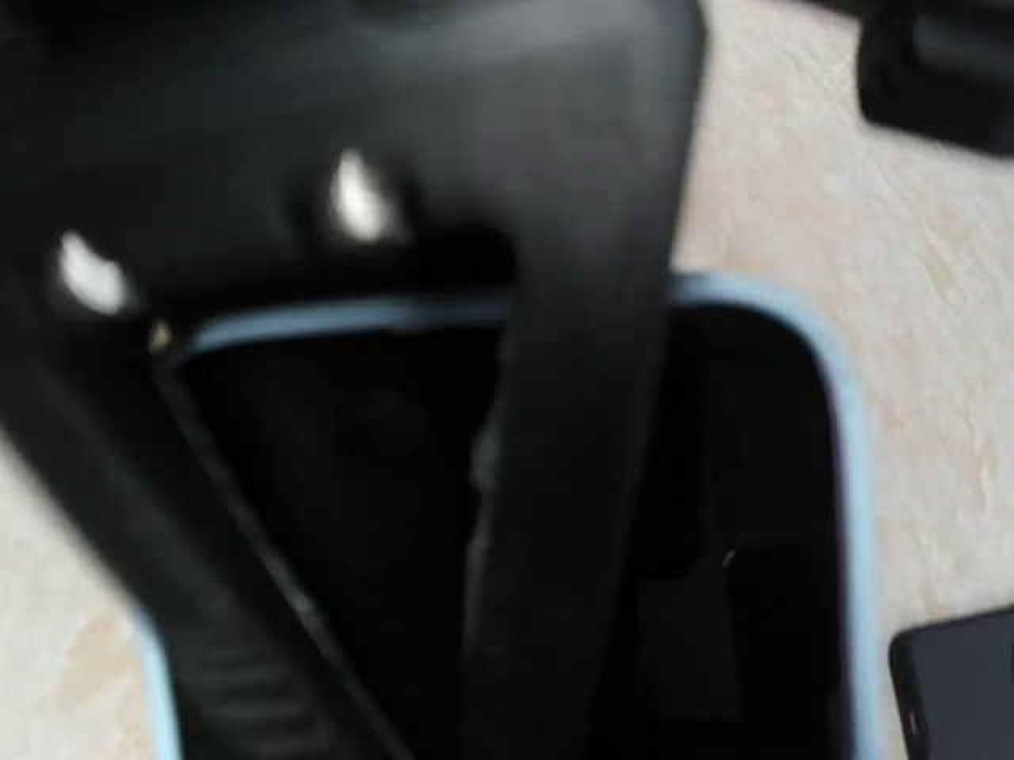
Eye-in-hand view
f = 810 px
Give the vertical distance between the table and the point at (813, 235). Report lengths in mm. ~0 mm.
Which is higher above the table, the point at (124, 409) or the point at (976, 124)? The point at (976, 124).
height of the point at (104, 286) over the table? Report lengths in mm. ~180 mm.
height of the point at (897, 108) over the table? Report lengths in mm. ~195 mm.
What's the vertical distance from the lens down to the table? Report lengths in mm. ~233 mm.
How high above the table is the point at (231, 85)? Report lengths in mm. ~195 mm.
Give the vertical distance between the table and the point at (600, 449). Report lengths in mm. ~191 mm.
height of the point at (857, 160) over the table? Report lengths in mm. ~0 mm.
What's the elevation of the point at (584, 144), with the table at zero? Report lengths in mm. ~202 mm.
